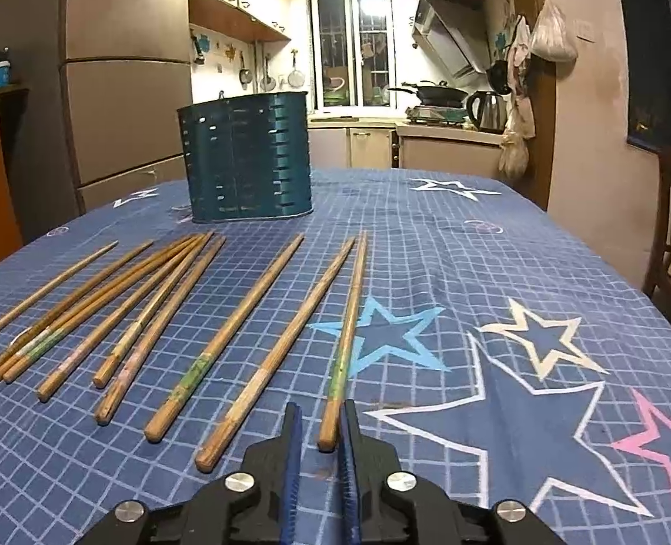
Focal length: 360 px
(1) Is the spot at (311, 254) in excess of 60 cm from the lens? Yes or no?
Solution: no
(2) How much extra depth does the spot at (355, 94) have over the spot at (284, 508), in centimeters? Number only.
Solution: 317.0
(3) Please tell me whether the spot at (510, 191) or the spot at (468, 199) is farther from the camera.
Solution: spot at (510, 191)
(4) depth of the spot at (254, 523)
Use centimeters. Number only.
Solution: 5.9
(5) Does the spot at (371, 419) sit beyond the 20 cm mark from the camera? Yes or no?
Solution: no
